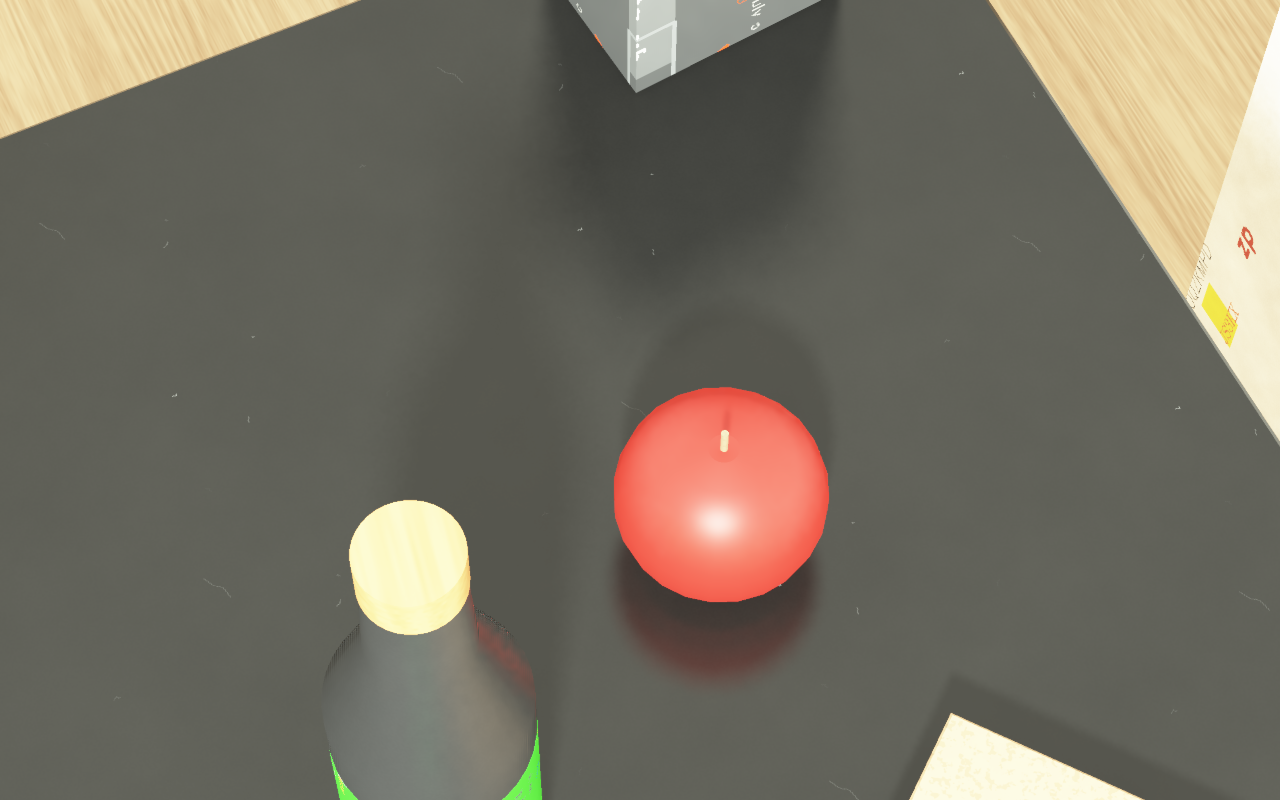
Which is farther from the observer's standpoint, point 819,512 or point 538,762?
point 819,512

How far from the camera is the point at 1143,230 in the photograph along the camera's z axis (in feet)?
6.868

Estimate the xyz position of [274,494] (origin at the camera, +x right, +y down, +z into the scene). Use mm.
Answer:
(-124, 32, 1044)

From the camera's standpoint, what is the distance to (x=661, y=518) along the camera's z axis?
980mm

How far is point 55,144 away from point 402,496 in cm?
19.3

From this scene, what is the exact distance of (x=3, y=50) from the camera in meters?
2.158

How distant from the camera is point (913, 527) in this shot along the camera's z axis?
3.410ft

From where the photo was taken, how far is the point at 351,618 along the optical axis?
102.2cm

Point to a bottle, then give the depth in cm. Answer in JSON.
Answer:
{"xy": [426, 674], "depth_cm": 80.8}

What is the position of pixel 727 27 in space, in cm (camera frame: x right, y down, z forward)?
(3.2, -13.6, 112.1)

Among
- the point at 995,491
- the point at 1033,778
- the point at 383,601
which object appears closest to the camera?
the point at 383,601

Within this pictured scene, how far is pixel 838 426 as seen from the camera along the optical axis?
1058mm

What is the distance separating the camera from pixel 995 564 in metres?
1.033

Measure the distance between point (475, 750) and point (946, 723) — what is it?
202 millimetres

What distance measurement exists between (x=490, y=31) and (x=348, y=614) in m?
0.240

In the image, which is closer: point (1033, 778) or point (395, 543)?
point (395, 543)

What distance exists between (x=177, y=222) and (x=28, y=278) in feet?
0.184

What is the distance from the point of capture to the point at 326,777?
0.995m
